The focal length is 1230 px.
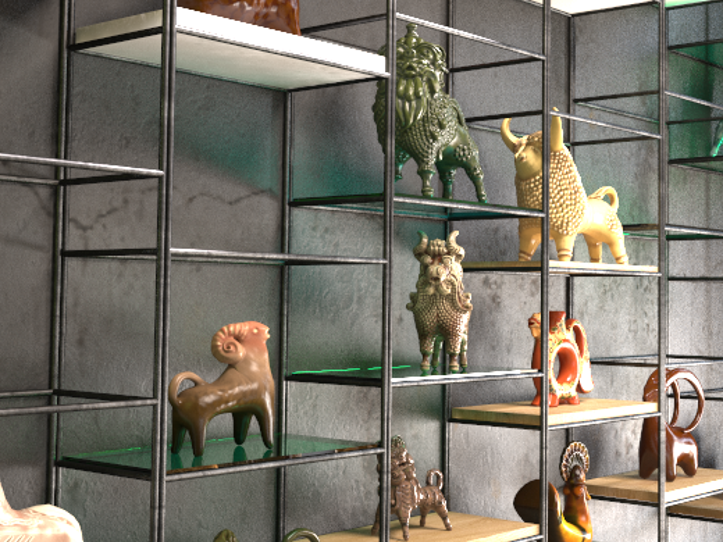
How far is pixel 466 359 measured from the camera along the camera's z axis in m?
2.54

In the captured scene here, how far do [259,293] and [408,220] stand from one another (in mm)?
458

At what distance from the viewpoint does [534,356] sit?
2.79 meters

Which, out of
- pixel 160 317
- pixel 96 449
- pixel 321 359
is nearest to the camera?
pixel 160 317

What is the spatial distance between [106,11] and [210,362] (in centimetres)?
64

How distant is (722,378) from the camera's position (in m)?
3.75

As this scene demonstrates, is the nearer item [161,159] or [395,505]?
[161,159]

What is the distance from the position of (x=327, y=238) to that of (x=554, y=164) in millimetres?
578

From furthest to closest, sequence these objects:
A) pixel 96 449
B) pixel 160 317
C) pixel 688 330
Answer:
1. pixel 688 330
2. pixel 96 449
3. pixel 160 317

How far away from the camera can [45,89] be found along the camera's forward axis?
202 cm

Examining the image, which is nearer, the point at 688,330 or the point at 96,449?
the point at 96,449

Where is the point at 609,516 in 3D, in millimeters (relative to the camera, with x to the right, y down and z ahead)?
(662, 655, 3261)

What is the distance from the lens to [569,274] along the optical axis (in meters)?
3.11

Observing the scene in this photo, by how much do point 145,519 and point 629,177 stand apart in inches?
69.5

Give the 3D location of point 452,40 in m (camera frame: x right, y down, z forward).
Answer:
(0.21, -0.52, 2.77)

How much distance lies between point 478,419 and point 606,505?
73 centimetres

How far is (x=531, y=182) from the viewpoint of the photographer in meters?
2.72

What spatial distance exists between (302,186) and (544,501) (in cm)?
83

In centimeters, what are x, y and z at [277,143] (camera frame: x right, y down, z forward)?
(-16, -25, 239)

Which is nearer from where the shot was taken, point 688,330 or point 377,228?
point 377,228

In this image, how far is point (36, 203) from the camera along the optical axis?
2006 millimetres

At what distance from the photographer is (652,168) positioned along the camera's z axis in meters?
3.45

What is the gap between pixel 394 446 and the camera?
2414 millimetres
